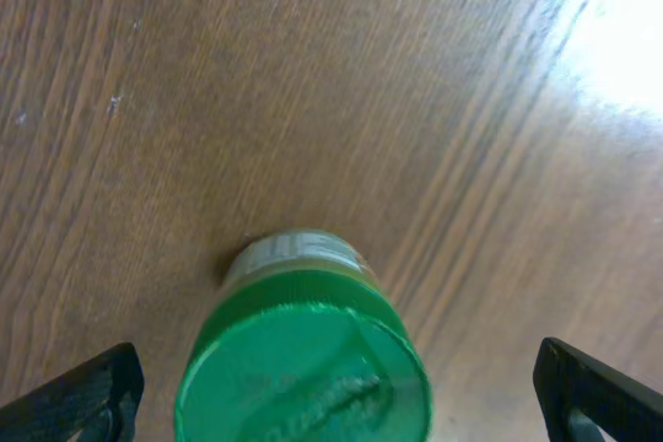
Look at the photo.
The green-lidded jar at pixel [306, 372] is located 0.9 centimeters from the end effector's fingertips.
